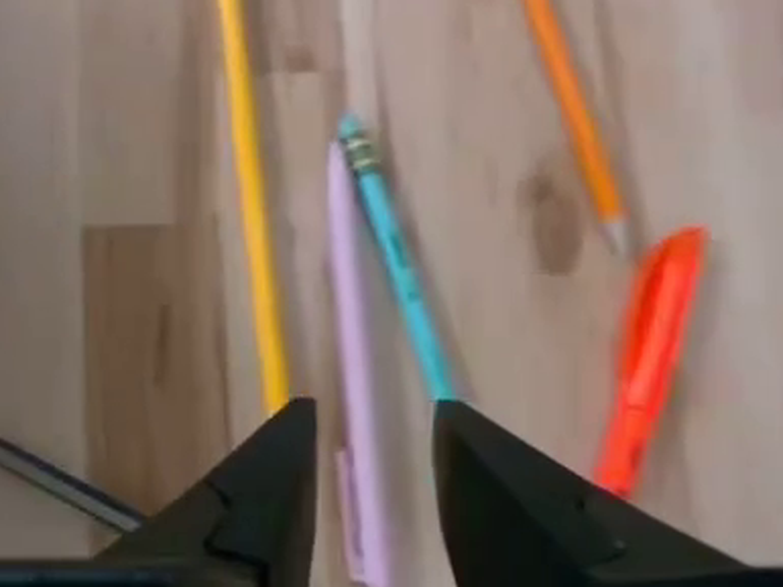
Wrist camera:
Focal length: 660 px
**Question:** A bar sliding in from the right side of the image would reach which one last, the lilac stick seen at (350,334) or the red pen seen at (651,354)? Answer in JSON.
**Answer:** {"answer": "the lilac stick"}

**Question:** Facing the lens head-on, would the red pen seen at (651,354) be off to your left or right? Answer in JSON.
**Answer:** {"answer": "left"}

